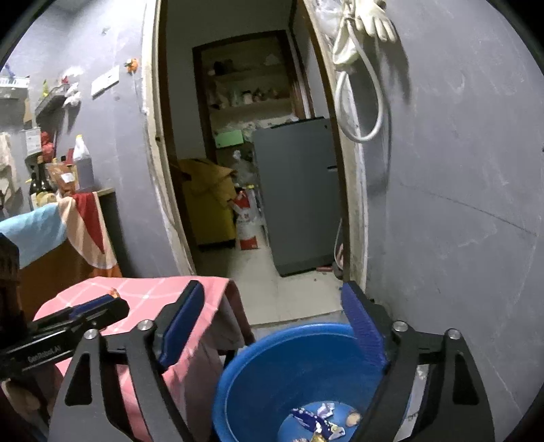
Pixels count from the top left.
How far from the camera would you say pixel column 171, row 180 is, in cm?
74.6
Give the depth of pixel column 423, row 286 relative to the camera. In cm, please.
51.1
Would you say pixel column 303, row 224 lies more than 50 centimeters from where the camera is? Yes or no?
Yes
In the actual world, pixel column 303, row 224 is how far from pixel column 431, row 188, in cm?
75.4
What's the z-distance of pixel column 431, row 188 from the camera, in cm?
43.2
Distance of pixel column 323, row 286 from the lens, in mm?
1098
